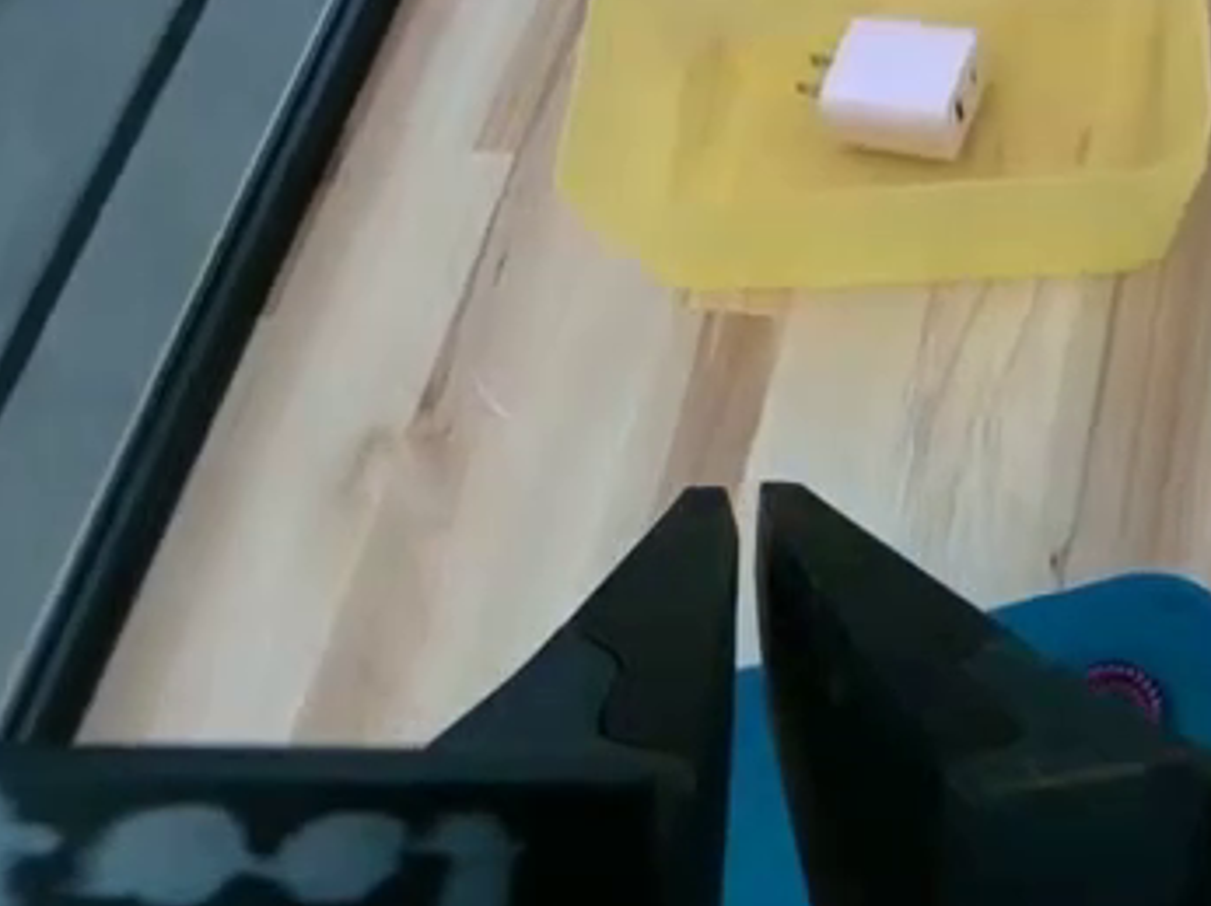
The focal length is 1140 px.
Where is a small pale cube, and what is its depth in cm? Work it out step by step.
Location: (901, 89)
Edges: (829, 77), (978, 98)
Size in pixels = sqrt((978 - 829)**2 + (98 - 77)**2) = 150 px
True size ~ 4.9 cm
Depth = focal length * true size / size in pixels = 1140 * 4.9 / 150 = 37.2 cm
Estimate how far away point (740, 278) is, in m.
0.38
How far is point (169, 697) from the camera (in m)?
0.41
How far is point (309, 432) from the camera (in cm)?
43.6
